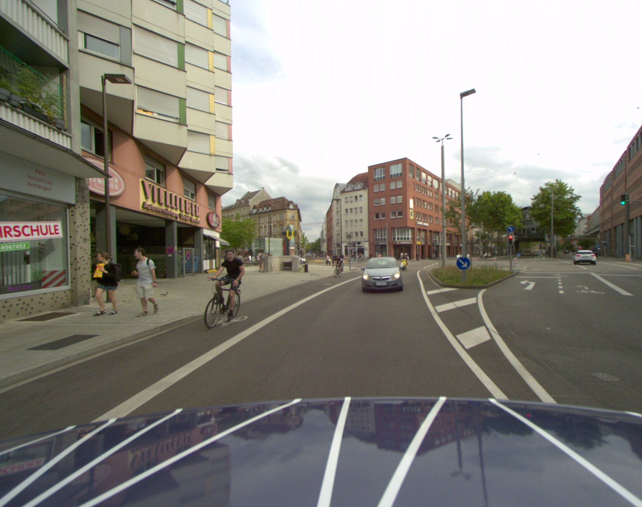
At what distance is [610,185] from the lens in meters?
63.2

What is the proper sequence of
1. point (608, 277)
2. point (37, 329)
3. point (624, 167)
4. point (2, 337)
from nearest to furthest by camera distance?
point (2, 337), point (37, 329), point (608, 277), point (624, 167)

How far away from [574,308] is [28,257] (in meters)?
15.1

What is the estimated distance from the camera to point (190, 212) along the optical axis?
788 inches

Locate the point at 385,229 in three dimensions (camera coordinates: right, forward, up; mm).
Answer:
(16203, 67178, 5913)

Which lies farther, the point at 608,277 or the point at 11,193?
the point at 608,277

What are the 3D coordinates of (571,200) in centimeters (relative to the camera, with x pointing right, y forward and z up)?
(6191, 6327, 1304)

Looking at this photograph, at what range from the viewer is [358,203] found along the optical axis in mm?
68102

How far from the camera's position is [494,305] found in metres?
8.34

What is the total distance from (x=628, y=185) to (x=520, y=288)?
59.0 m

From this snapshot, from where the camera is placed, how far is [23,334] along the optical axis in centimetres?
659

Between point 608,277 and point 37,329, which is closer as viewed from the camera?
point 37,329

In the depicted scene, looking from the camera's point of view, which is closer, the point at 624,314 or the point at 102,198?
the point at 624,314

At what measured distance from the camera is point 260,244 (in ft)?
157

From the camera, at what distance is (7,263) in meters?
7.88

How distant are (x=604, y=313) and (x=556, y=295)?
3.17 metres

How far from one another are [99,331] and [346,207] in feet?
217

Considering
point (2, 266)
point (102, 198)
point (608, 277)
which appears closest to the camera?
point (2, 266)

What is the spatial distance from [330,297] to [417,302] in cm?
351

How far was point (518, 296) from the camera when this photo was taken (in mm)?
9681

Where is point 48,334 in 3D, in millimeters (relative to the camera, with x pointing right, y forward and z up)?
(-5681, 6555, -1726)

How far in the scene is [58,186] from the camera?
8.35 m

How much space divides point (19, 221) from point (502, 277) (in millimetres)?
19796
